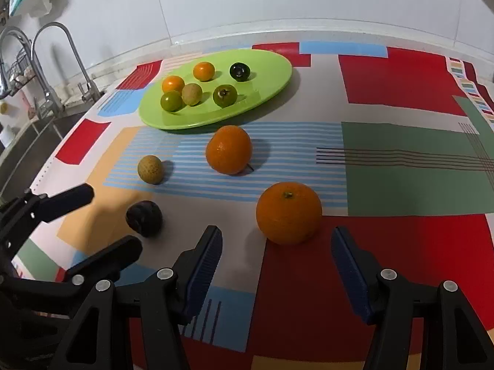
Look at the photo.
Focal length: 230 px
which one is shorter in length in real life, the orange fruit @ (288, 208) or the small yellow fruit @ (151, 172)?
The small yellow fruit.
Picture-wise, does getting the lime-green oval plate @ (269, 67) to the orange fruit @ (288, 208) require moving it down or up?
Down.
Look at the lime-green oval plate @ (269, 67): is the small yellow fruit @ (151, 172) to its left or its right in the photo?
Left.
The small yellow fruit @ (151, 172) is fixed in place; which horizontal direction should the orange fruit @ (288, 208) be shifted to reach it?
Left.
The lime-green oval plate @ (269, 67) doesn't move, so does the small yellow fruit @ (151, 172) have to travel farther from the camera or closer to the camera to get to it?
Farther.
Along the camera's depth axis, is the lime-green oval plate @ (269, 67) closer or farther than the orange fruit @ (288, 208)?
Farther.
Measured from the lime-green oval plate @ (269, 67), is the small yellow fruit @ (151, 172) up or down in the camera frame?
Down.
